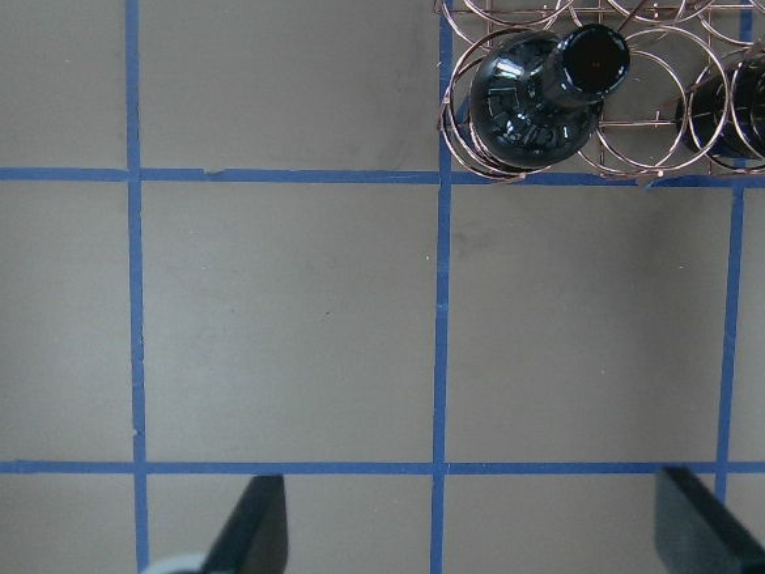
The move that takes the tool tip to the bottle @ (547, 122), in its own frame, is 5.0cm to the right, 11.4cm up and 15.1cm forward.
